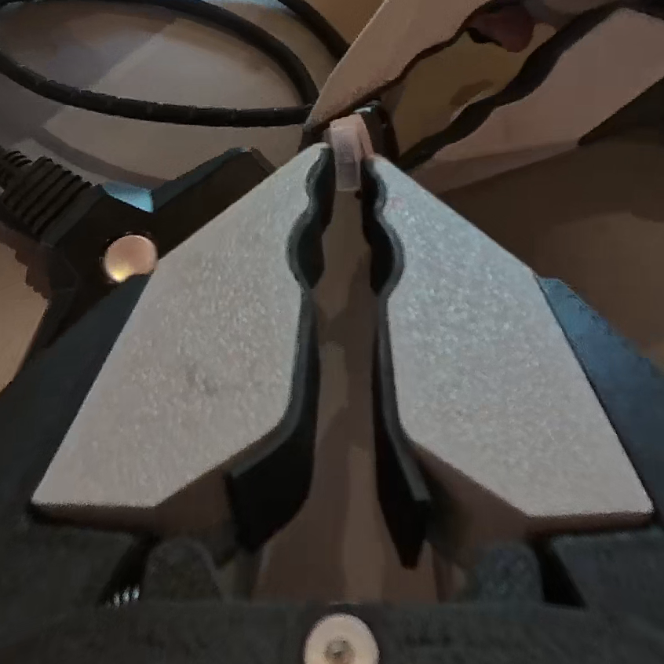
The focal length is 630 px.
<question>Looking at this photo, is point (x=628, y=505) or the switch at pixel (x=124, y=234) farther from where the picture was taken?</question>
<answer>The switch at pixel (x=124, y=234)</answer>
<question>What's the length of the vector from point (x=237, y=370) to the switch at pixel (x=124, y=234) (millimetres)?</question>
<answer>115 millimeters</answer>
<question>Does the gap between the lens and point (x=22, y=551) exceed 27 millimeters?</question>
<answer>Yep</answer>
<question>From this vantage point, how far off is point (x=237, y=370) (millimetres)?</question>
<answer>82 millimeters</answer>
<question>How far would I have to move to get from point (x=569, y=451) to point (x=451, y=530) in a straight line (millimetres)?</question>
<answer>16 millimeters</answer>
